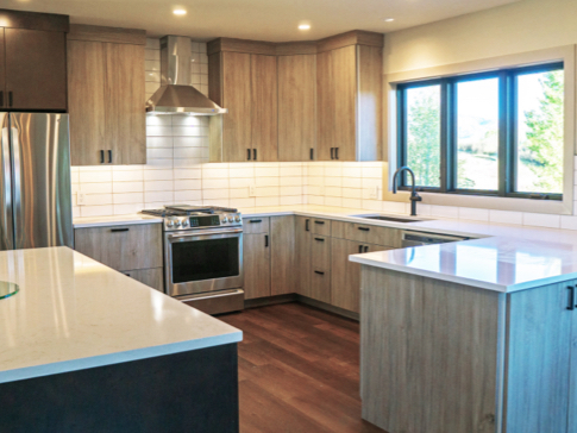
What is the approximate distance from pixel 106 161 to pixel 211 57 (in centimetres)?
145

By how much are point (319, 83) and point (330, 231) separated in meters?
1.43

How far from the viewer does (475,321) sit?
8.39 feet

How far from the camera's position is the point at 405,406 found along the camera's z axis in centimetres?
290

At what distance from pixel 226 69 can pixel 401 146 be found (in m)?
1.69

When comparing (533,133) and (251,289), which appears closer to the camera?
(533,133)

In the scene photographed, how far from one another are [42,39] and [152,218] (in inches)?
62.1

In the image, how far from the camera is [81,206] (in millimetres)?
5189

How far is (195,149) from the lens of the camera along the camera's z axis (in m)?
5.75

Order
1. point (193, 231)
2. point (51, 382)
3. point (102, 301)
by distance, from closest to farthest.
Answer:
1. point (51, 382)
2. point (102, 301)
3. point (193, 231)

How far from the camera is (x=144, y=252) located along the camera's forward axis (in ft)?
16.2

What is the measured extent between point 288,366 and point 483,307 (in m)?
1.75

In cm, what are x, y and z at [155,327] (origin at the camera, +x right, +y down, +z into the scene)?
(-36, 30, 169)

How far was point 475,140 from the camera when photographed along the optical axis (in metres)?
4.87

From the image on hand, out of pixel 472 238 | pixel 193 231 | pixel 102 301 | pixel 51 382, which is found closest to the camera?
pixel 51 382

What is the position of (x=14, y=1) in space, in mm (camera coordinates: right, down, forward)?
(-1846, -1449, 4125)

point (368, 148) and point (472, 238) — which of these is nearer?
point (472, 238)

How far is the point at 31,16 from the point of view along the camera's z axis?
14.6 feet

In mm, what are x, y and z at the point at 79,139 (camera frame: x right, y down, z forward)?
(-1657, -607, 4861)

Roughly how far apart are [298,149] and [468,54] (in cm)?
175

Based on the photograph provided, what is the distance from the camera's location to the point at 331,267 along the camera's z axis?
5230 mm

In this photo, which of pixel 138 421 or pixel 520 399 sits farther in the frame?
pixel 520 399

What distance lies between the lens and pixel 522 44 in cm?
434
